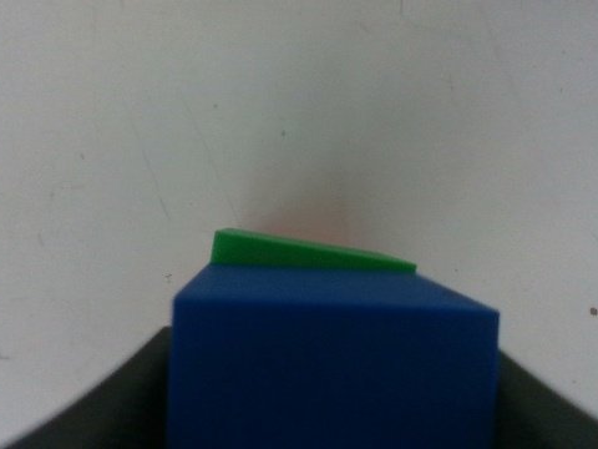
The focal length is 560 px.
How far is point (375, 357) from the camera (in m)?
0.096
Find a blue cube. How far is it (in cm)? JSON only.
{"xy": [329, 357], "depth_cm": 9.4}
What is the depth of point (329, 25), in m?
0.235
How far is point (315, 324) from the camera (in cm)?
9.4
